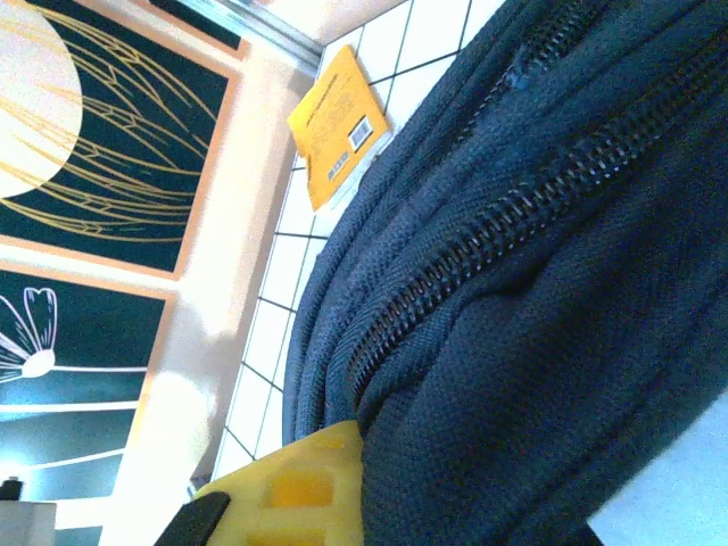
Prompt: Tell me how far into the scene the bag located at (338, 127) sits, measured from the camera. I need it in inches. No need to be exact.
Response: 23

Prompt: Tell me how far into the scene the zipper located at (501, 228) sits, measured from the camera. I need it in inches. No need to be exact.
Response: 3

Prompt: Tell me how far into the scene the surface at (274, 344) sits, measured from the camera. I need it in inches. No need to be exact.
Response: 24

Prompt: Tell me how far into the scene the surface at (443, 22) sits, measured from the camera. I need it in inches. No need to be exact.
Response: 19

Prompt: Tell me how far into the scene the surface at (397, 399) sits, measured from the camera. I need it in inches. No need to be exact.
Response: 3

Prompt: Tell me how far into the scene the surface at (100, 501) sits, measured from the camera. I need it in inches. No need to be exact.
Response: 26

